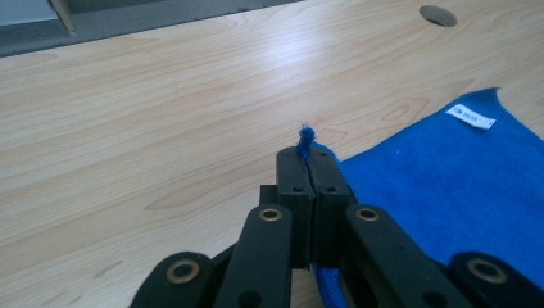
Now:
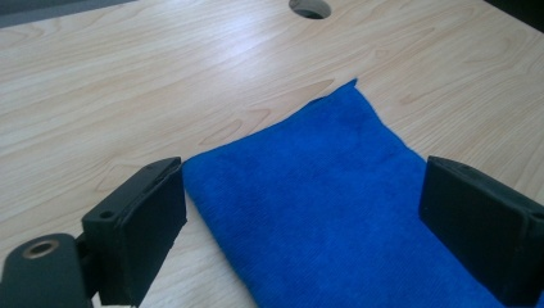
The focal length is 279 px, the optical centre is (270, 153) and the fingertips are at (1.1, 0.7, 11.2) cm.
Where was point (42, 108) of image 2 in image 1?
[256, 81]
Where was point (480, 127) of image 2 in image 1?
out of view
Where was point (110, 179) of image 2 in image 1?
[323, 138]
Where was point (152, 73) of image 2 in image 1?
[327, 61]
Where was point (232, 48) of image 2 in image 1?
[384, 46]
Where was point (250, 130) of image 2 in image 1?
[417, 113]
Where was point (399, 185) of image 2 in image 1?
out of view
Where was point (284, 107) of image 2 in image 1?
[438, 97]
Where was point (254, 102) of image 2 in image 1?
[414, 91]
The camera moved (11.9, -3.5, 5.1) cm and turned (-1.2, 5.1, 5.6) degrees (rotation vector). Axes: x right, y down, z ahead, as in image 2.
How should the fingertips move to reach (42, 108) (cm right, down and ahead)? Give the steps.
Same point in image 1: (256, 81)
Lens distortion: small
With the camera's turn undone = (256, 81) rotated by (1.2, -5.1, -5.6) degrees = (223, 77)
Parallax in x = 223 - 42 = 181 px
Pixels from centre = 223 - 270 = -47 px
Depth = (focal length × move right - pixels from centre × move ahead) / parallax = (279 × 11.9 - (-47) × 5.1) / 181 = (3320.1 - (-239.7)) / 181 = 3559.8 / 181 = 19.7 cm
Right of the camera ≈ -16.3 cm
Down from the camera ≈ -3.2 cm
From the fingertips = (right, down, depth) - fingertips = (-16.3, -3.2, 19.7) - (1.1, 0.7, 11.2) = (-17.4, -3.9, 8.5) cm
Between the fingers? no
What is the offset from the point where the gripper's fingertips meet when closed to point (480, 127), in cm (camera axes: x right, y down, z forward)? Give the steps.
Same point in image 1: out of view, so can't triangulate
Depth by eye ≈ 24.1 cm
Right of the camera ≈ 18.3 cm
Down from the camera ≈ -2.2 cm
From the fingertips = (right, down, depth) - fingertips = (18.3, -2.2, 24.1) - (1.1, 0.7, 11.2) = (17.2, -2.9, 12.9) cm
Between the fingers? no
